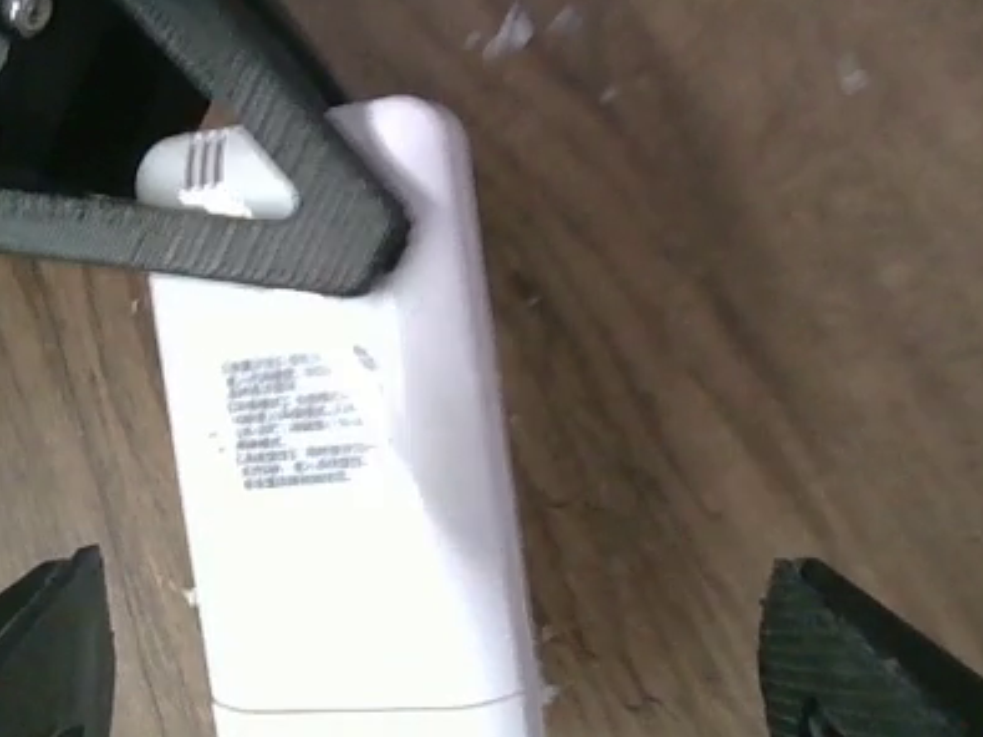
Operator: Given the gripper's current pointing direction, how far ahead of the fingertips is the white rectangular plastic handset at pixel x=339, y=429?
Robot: 5.4 centimeters
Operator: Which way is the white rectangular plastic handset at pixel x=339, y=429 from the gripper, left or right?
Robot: left
